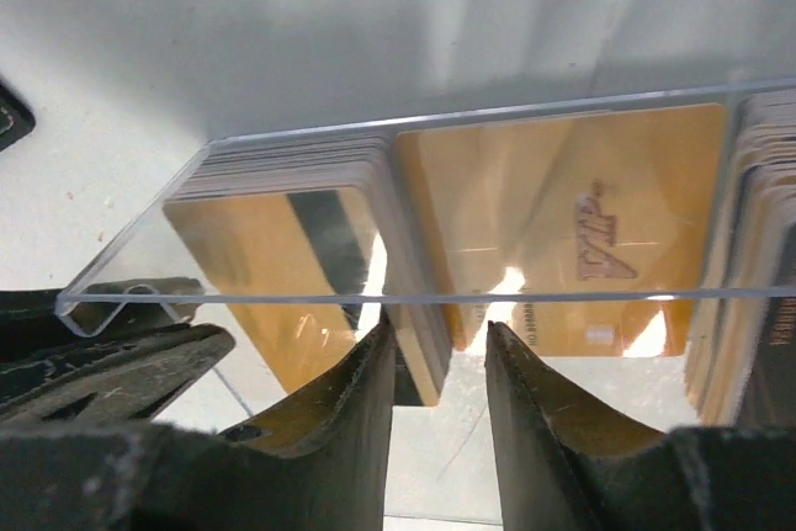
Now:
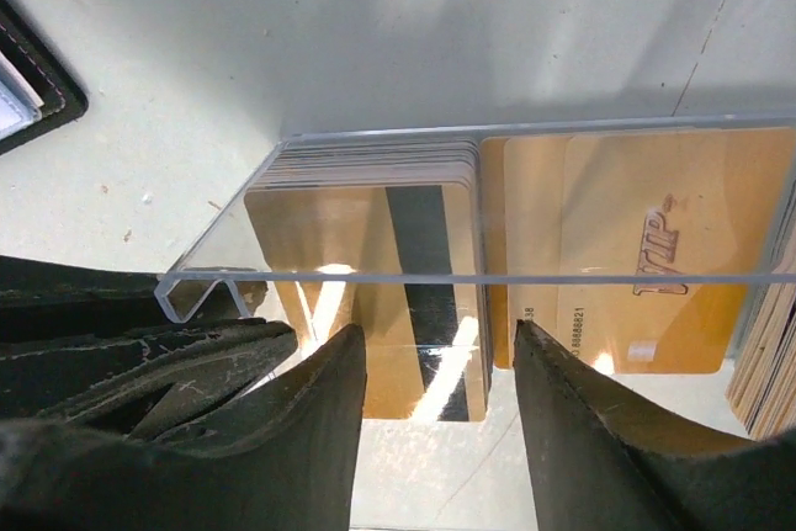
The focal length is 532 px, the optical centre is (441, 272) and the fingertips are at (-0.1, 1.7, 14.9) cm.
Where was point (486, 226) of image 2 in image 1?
[412, 224]
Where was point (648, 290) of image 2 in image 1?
[594, 275]
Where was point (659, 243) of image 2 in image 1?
[597, 228]
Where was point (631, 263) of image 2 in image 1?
[571, 249]
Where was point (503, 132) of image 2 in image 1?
[418, 123]
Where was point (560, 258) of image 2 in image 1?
[500, 250]
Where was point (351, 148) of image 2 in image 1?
[268, 150]
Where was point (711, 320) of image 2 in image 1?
[666, 304]
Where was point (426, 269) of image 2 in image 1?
[345, 272]
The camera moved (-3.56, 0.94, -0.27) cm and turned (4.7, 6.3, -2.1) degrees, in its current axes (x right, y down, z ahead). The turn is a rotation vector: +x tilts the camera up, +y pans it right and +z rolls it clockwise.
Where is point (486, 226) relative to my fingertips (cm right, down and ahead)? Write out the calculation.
Same point in image 1: (412, 224)
Lens distortion: small
With the camera's turn undone = (412, 224) rotated by (-4.7, -6.3, 2.1) degrees = (354, 265)
Shift in x = 354 - 486 = -132 px
Pixels from centre = 354 - 441 = -87 px
Depth = (focal length * move right - pixels from centre * move ahead) / shift = (532 * (-3.56) - (-87) * (-0.27)) / (-132) = (-1893.92 - 23.49) / (-132) = -1917.41 / (-132) = 14.5 cm
Right of the camera = (x - centre x) * depth / focal length = (486 - 441) * 14.5 / 532 = 1.2 cm
Down from the camera = (y - centre y) * depth / focal length = (226 - 272) * 14.5 / 532 = -1.3 cm
From the fingertips = (right, down, depth) - fingertips = (1.2, -1.3, 14.5) - (-0.1, 1.7, 14.9) = (1.3, -3.0, -0.4) cm
Is that point where the fingertips would close? no
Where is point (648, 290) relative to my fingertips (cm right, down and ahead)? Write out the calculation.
Same point in image 1: (594, 275)
Lens distortion: small
With the camera's turn undone = (594, 275) rotated by (-4.7, -6.3, 2.1) degrees = (532, 323)
Shift in x = 532 - 648 = -116 px
Pixels from centre = 532 - 441 = 91 px
Depth = (focal length * move right - pixels from centre * move ahead) / shift = (532 * (-3.56) - 91 * (-0.27)) / (-116) = (-1893.92 - (-24.57)) / (-116) = -1869.35 / (-116) = 16.1 cm
Right of the camera = (x - centre x) * depth / focal length = (648 - 441) * 16.1 / 532 = 6.3 cm
Down from the camera = (y - centre y) * depth / focal length = (290 - 272) * 16.1 / 532 = 0.5 cm
From the fingertips = (right, down, depth) - fingertips = (6.3, 0.5, 16.1) - (-0.1, 1.7, 14.9) = (6.4, -1.2, 1.2) cm
Is that point where the fingertips would close? no
